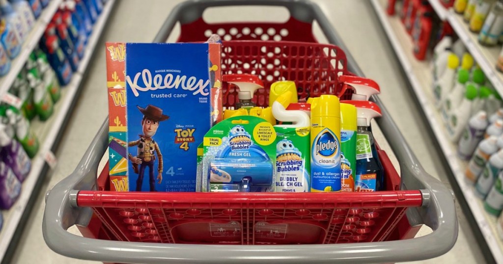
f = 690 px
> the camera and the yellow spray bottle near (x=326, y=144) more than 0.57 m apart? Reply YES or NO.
YES
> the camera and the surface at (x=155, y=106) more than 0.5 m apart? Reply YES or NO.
YES
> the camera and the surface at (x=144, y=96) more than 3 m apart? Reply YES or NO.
NO
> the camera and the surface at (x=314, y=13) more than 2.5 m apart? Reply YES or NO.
NO
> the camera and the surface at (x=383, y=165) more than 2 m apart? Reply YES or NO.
NO
